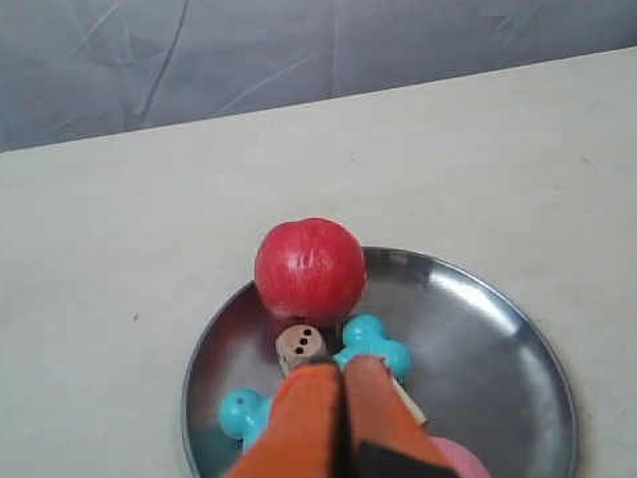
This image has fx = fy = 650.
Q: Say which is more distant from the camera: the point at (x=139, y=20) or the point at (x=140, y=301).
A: The point at (x=139, y=20).
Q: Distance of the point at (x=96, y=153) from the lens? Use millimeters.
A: 619 mm.
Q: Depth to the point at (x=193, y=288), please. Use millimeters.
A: 510 mm.
